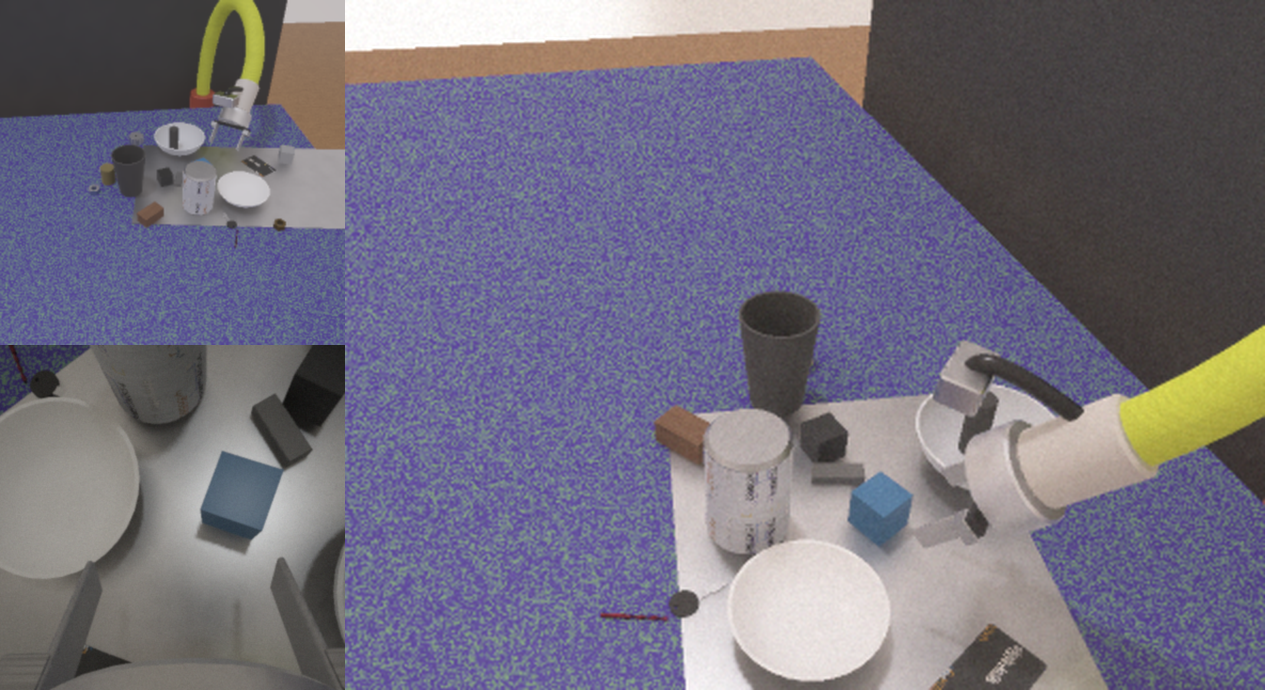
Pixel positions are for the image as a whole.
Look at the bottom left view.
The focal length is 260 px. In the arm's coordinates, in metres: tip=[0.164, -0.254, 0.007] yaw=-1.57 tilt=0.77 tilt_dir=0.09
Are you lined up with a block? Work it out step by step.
Block: pixel (239, 495)
Spot straight below the gripper: (195, 576)
Offset right in the picture ≈ 0.030 m
Offset up in the picture ≈ 0.048 m
Picture right, in the arm's axes = (cos(yaw), sin(yaw)) = (cos(-1.57), sin(-1.57)) = (0.001, -1.000)
Picture up, in the arm's axes = (-sin(yaw), cos(yaw)) = (1.000, 0.001)
Move = offset right · picture right + offset up · picture up = 0.030 · (0.001, -1.000) + 0.048 · (1.000, 0.001) = (0.048, -0.030) m
Target = tip + move = (0.164, -0.254) + (0.048, -0.030) = (0.212, -0.284) m
Length of the move = √(0.048² + (-0.030)²) = 0.057 m
Lined up (within 0.02 m)? 0.057 ≥ 0.02, so no
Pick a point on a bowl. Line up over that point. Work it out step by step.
Bowl: pixel (49, 487)
Spot straight below the gripper: (195, 576)
Offset right in the picture ≈ -0.113 m
Offset up in the picture ≈ 0.071 m
Picture right, in the arm's axes = (cos(yaw), sin(yaw)) = (cos(-1.57), sin(-1.57)) = (0.001, -1.000)
Picture up, in the arm's axes = (-sin(yaw), cos(yaw)) = (1.000, 0.001)
Move = offset right · picture right + offset up · picture up = -0.113 · (0.001, -1.000) + 0.071 · (1.000, 0.001) = (0.071, 0.113) m
Target = tip + move = (0.164, -0.254) + (0.071, 0.113) = (0.235, -0.141) m
Length of the move = √(0.071² + 0.113²) = 0.133 m
Lined up to begin with (within 0.02 m)? 0.133 ≥ 0.02, so no
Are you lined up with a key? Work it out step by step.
Key: pixel (48, 386)
Spot straight below the gripper: (195, 576)
Offset right in the picture ≈ -0.118 m
Offset up in the picture ≈ 0.159 m
Picture right, in the arm's axes = (cos(yaw), sin(yaw)) = (cos(-1.57), sin(-1.57)) = (0.001, -1.000)
Picture up, in the arm's axes = (-sin(yaw), cos(yaw)) = (1.000, 0.001)
Move = offset right · picture right + offset up · picture up = -0.118 · (0.001, -1.000) + 0.159 · (1.000, 0.001) = (0.159, 0.118) m
Target = tip + move = (0.164, -0.254) + (0.159, 0.118) = (0.323, -0.136) m
Length of the move = √(0.159² + 0.118²) = 0.198 m
Lined up (within 0.02 m)? 0.198 ≥ 0.02, so no
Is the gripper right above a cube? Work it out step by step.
Cube: pixel (323, 380)
Spot straight below the gripper: (195, 576)
Offset right in the picture ≈ 0.085 m
Offset up in the picture ≈ 0.121 m
Picture right, in the arm's axes = (cos(yaw), sin(yaw)) = (cos(-1.57), sin(-1.57)) = (0.001, -1.000)
Picture up, in the arm's axes = (-sin(yaw), cos(yaw)) = (1.000, 0.001)
Move = offset right · picture right + offset up · picture up = 0.085 · (0.001, -1.000) + 0.121 · (1.000, 0.001) = (0.121, -0.085) m
Target = tip + move = (0.164, -0.254) + (0.121, -0.085) = (0.285, -0.339) m
Length of the move = √(0.121² + (-0.085)²) = 0.148 m
Lined up (within 0.02 m)? 0.148 ≥ 0.02, so no
